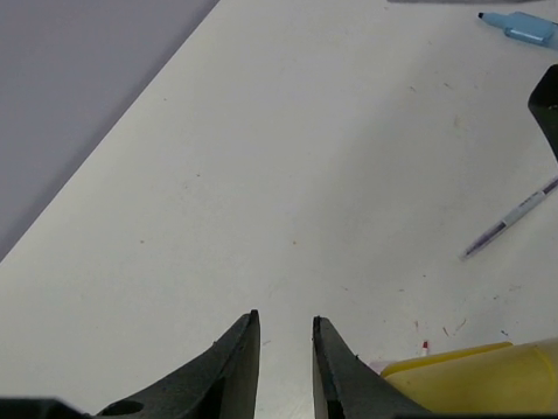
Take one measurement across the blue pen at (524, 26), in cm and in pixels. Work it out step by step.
Physical size ≈ 3.0 cm
Opposite edges: (520, 41), (528, 14)
Size in pixels = √((528 - 520)² + (41 - 14)²) = 28 px
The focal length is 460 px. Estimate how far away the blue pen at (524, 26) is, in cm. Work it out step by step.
Distance = focal length · physical size / size in pixels = 460 · 3.0 / 28 = 49.3 cm
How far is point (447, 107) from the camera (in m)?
0.49
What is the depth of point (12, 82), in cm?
46.1
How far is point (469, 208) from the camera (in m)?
0.45
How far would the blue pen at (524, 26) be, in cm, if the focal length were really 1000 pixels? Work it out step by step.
Distance = focal length · physical size / size in pixels = 1000 · 3.0 / 28 = 107.1 cm
